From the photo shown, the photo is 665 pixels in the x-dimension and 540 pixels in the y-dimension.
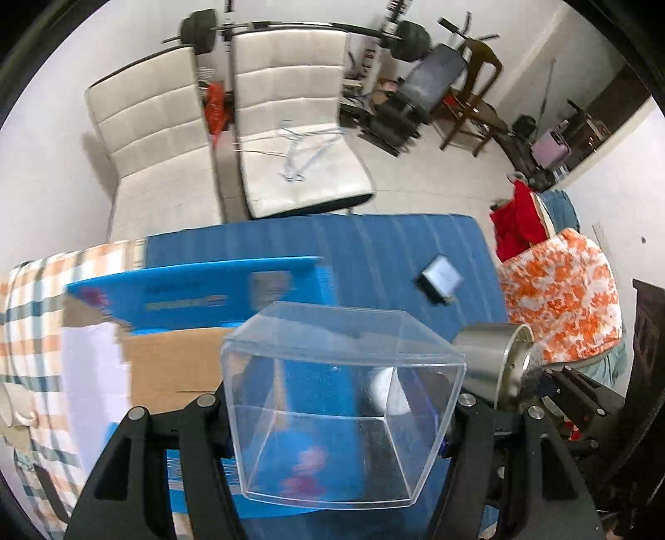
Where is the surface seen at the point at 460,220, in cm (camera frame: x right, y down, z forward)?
(25.1, -12.1, 45.3)

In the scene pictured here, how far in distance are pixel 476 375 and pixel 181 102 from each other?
963mm

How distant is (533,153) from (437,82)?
1.642m

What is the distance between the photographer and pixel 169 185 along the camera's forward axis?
0.688 m

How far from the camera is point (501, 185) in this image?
1699 mm

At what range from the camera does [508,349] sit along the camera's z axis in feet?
0.388

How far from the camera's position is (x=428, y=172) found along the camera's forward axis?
151.3 centimetres

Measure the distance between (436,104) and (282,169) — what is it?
121.5cm

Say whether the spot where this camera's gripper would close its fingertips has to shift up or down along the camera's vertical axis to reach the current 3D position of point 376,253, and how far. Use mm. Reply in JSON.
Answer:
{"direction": "up", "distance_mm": 79}

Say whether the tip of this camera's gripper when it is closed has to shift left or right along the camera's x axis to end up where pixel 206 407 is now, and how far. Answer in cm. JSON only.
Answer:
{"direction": "left", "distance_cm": 4.4}

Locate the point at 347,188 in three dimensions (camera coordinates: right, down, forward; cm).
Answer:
(4.4, -30.4, 79.3)

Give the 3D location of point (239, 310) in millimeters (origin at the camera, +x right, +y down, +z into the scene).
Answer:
(-116, 36, 295)

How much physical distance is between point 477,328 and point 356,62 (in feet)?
6.806

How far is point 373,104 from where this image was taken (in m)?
1.492

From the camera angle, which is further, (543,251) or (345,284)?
(543,251)

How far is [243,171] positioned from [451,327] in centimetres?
74.6

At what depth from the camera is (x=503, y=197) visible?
1.647 m

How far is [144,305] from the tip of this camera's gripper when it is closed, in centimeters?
25.8

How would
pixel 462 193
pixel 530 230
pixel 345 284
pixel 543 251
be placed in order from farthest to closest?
pixel 462 193, pixel 530 230, pixel 543 251, pixel 345 284

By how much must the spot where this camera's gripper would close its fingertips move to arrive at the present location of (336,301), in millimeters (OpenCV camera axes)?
(4, -7, 225)

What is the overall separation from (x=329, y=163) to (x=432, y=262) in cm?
60.3

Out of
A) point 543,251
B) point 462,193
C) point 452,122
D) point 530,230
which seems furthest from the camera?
point 452,122

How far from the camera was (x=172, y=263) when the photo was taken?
32.1 centimetres

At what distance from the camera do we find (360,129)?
150.4 centimetres

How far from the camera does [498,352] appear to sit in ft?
0.398

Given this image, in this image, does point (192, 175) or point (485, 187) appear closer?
point (192, 175)

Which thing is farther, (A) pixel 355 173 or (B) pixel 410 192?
(B) pixel 410 192
